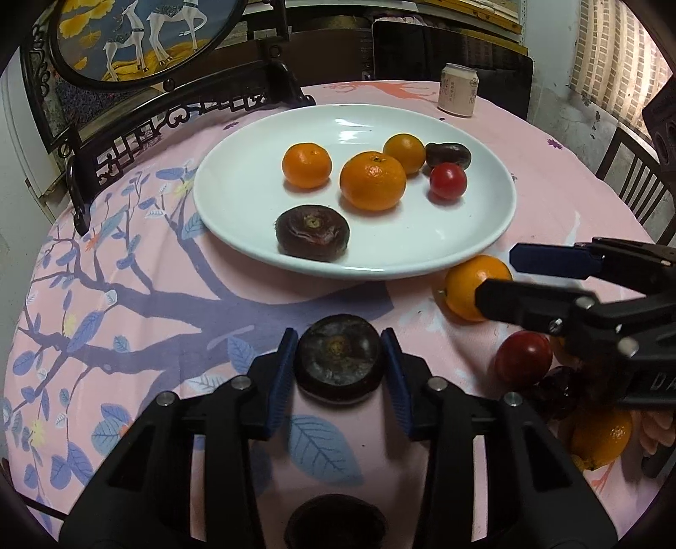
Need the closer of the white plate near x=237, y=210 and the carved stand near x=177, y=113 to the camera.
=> The white plate.
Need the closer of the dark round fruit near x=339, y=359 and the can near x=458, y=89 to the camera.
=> The dark round fruit.
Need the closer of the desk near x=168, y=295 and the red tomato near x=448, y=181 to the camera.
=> The desk.
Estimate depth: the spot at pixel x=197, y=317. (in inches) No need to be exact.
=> 5 in.
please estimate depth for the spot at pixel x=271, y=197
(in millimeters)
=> 192 mm.
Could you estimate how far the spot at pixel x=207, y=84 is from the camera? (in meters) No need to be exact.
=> 0.28 m.
